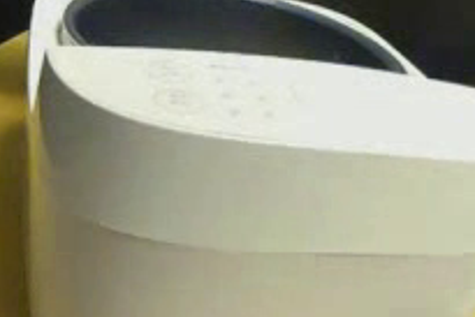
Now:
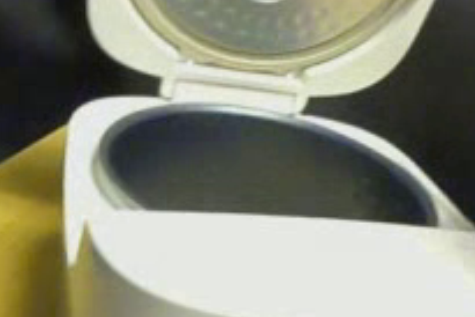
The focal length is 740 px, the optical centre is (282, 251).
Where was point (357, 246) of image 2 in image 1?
[335, 83]
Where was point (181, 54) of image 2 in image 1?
out of view
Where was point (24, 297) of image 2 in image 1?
out of view
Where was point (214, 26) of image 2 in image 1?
out of view
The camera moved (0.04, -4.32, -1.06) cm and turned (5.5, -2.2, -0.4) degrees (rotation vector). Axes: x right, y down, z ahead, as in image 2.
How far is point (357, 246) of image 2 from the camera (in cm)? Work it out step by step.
Same point in image 1: (335, 83)
Lens distortion: too large to triangulate
Depth ≈ 28.6 cm
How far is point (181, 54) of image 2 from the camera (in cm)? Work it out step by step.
Same point in image 1: out of view, so can't triangulate
Depth ≈ 48.8 cm
